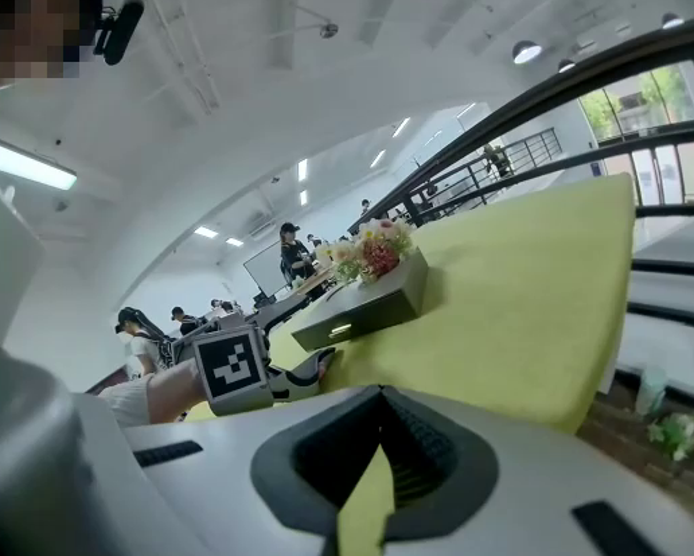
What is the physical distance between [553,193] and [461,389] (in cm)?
50.2

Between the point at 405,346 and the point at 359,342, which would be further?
the point at 359,342

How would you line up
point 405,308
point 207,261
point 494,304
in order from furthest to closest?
1. point 207,261
2. point 405,308
3. point 494,304

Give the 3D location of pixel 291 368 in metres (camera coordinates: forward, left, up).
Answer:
(0.363, 0.108, -0.167)

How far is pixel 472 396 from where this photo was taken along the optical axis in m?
0.110

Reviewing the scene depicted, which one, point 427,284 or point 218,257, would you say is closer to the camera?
point 427,284

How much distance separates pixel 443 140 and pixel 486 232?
564.0 cm

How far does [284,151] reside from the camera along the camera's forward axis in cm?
233.6

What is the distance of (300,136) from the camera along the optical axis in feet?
7.730

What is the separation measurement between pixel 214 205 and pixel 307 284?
1518mm

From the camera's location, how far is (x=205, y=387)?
140 mm

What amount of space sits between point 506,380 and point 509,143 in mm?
6008

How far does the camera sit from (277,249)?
4.362 meters

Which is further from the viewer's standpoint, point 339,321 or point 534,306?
point 339,321

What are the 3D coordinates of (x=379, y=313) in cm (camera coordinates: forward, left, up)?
(26.4, -4.3, -4.6)

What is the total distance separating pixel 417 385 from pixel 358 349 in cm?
12.6

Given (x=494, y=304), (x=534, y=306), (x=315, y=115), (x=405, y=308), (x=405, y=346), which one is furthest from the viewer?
(x=315, y=115)

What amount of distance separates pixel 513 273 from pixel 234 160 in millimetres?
2937

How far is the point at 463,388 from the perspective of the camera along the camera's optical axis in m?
0.120

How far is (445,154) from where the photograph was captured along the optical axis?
0.694 meters

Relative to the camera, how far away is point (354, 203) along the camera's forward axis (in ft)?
18.460

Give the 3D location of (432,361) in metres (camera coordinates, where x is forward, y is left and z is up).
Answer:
(0.165, -0.076, -0.076)

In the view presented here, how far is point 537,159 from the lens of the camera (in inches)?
133.59
